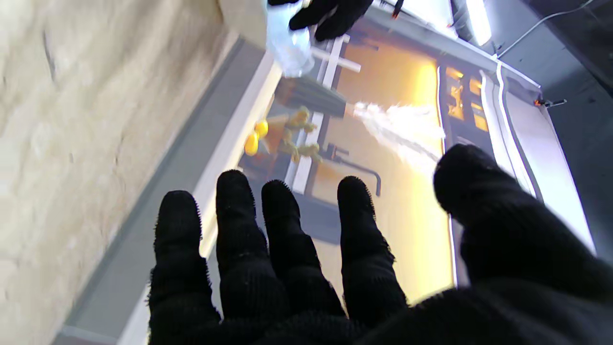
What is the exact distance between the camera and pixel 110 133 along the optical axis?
0.974 ft

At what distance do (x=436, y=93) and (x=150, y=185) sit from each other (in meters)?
0.855

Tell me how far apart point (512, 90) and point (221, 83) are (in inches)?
43.57

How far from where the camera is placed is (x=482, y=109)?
2.946 feet

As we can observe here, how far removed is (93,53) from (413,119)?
73.1cm

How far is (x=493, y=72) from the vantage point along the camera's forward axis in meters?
1.056

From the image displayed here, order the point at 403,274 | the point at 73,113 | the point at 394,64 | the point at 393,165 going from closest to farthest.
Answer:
the point at 73,113 → the point at 403,274 → the point at 393,165 → the point at 394,64

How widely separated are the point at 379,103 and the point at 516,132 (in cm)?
53.5

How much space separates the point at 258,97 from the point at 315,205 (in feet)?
0.994

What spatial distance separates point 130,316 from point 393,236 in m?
0.479

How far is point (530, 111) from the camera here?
3.275 feet

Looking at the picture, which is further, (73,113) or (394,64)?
(394,64)

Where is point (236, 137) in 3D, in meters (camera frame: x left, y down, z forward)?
(0.150, -0.075, 0.567)

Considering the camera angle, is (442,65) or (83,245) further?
(442,65)

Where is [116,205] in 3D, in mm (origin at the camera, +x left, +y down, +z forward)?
(283, 50, 387)

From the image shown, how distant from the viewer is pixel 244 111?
60.7 cm

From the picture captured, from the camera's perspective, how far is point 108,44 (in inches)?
9.34

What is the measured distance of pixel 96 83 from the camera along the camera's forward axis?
0.792ft

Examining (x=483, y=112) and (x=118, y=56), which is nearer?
(x=118, y=56)

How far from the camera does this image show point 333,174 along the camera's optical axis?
0.586 meters

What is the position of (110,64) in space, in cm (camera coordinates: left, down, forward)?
(19.0, -10.4, 25.1)

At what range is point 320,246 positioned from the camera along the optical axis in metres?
0.496

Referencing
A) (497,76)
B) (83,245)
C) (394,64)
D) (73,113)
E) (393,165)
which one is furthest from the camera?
(497,76)
